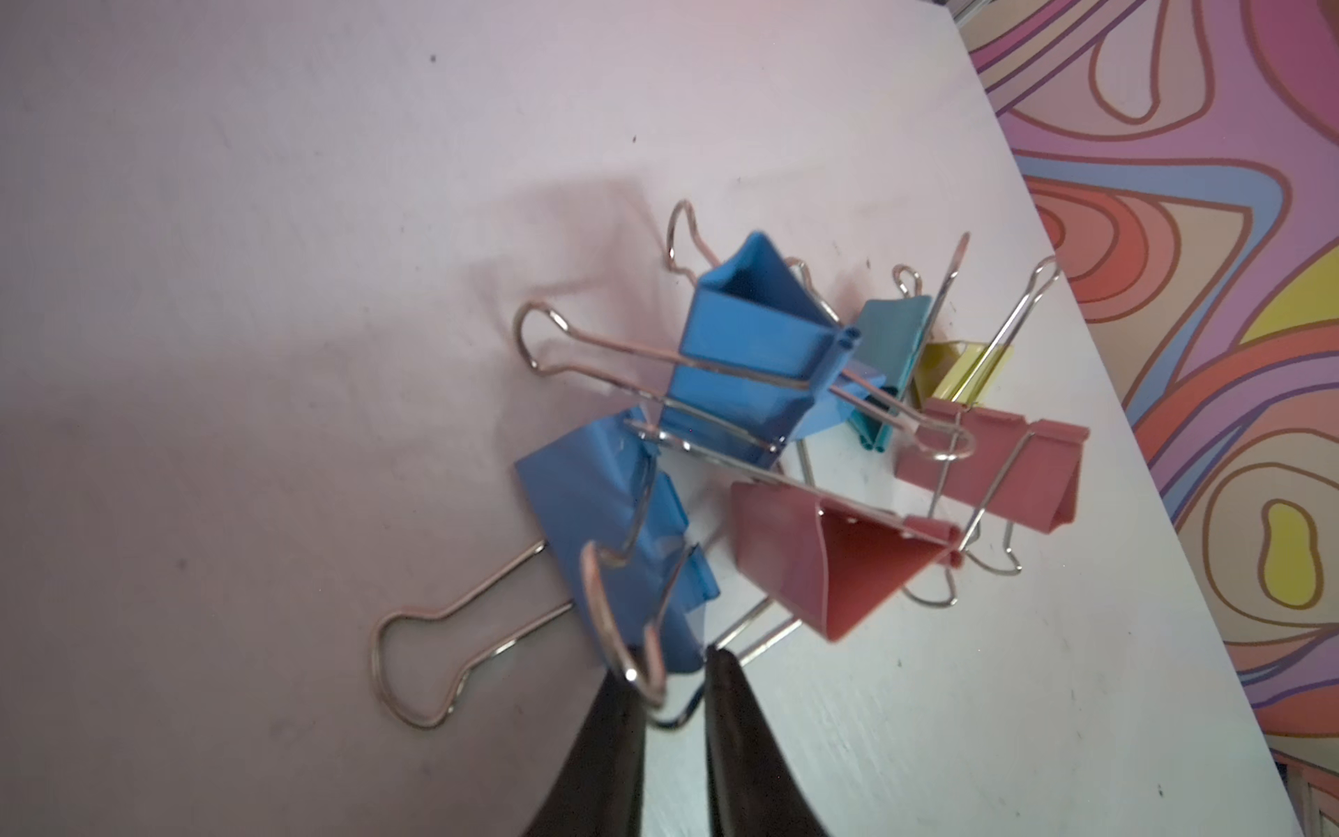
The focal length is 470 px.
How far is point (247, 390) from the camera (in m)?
0.085
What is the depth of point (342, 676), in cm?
8.5
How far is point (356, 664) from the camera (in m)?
0.086
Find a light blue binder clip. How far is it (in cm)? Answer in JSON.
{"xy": [895, 323], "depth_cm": 17.4}
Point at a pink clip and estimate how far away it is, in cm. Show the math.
Position in the image: (1034, 498)
Edge pixels: (983, 502), (1001, 412)
Apparent span = √((1001 - 983)² + (502 - 412)²) = 92 px
Physical span ≈ 3.1 cm
Distance from the camera = focal length × physical span / apparent span = 470 × 3.1 / 92 = 15.8 cm
